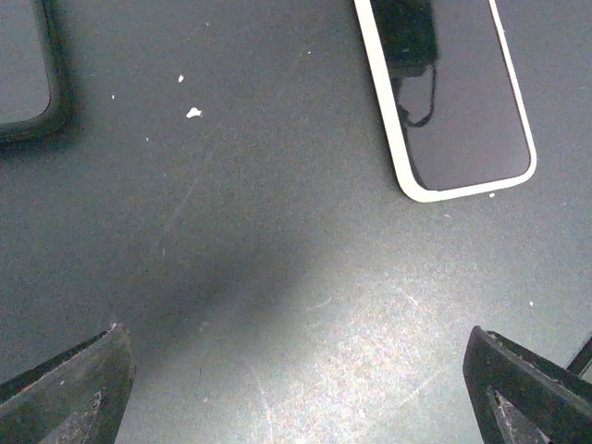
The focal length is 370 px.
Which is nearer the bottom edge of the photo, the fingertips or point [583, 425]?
point [583, 425]
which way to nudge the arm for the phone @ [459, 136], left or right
right
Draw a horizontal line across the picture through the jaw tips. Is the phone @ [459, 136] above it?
yes
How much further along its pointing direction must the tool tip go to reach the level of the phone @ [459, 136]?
roughly 11.9cm
